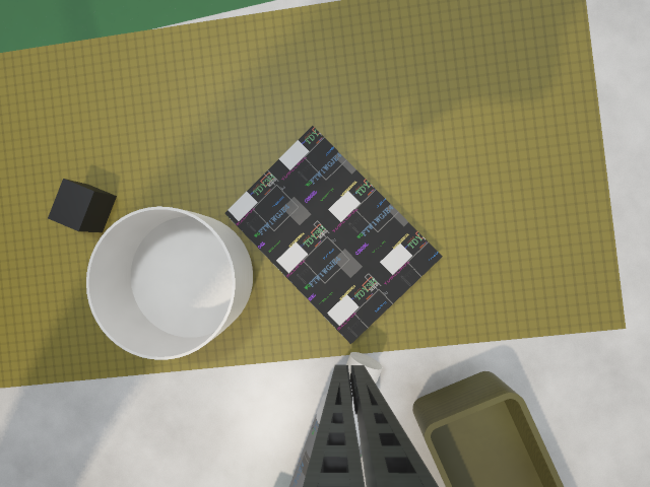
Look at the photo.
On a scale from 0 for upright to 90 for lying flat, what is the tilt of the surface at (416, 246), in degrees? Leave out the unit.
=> 90
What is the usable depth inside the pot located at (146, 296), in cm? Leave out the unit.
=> 5
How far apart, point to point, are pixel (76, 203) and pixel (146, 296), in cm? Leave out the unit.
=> 11
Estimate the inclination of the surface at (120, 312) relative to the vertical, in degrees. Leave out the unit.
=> 1
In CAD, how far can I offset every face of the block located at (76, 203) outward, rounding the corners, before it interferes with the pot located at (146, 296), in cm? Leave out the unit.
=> 4
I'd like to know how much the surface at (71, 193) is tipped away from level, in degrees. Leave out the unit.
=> 0
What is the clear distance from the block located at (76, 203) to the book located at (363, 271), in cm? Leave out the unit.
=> 12
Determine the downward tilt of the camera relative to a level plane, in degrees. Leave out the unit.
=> 87
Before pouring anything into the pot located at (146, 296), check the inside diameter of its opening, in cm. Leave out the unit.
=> 12
